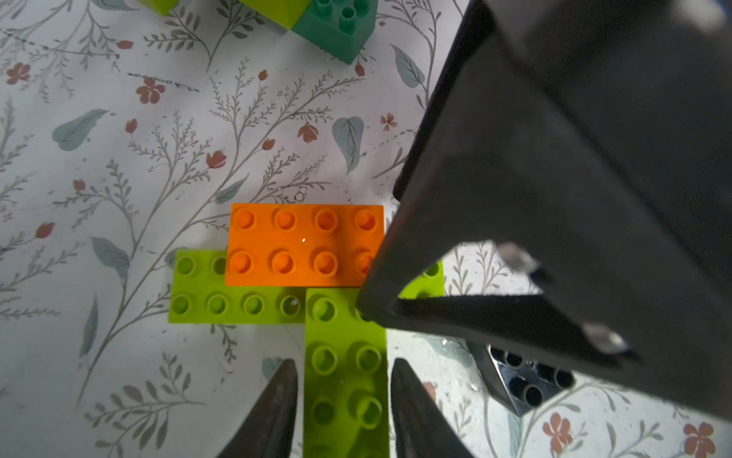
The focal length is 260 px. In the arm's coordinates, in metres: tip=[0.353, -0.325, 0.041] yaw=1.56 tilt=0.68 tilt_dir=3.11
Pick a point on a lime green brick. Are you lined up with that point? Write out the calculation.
Lime green brick: pixel (344, 357)
Going straight down, the gripper lands at: (348, 371)
Offset right in the picture: about -0.002 m
Offset up in the picture: about 0.006 m
Picture right, in the arm's axes = (cos(yaw), sin(yaw)) = (cos(1.56), sin(1.56)) = (0.011, 1.000)
Picture up, in the arm's axes = (-sin(yaw), cos(yaw)) = (-1.000, 0.011)
Move = offset right * picture right + offset up * picture up = -0.002 * (0.011, 1.000) + 0.006 * (-1.000, 0.011) = (-0.006, -0.002) m
Goal = tip + move = (0.353, -0.325) + (-0.006, -0.002) = (0.347, -0.327) m
Distance to move = sqrt((-0.006)^2 + (-0.002)^2) = 0.006 m
Lined up (within 0.02 m)? 0.006 < 0.02, so yes
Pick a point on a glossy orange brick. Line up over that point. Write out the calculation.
Glossy orange brick: pixel (305, 243)
Going straight down, the gripper lands at: (348, 371)
Offset right in the picture: about -0.016 m
Offset up in the picture: about 0.044 m
Picture right, in the arm's axes = (cos(yaw), sin(yaw)) = (cos(1.56), sin(1.56)) = (0.011, 1.000)
Picture up, in the arm's axes = (-sin(yaw), cos(yaw)) = (-1.000, 0.011)
Move = offset right * picture right + offset up * picture up = -0.016 * (0.011, 1.000) + 0.044 * (-1.000, 0.011) = (-0.044, -0.016) m
Goal = tip + move = (0.353, -0.325) + (-0.044, -0.016) = (0.309, -0.341) m
Distance to move = sqrt((-0.044)^2 + (-0.016)^2) = 0.047 m
Already lined up (within 0.02 m)? 0.047 >= 0.02, so no
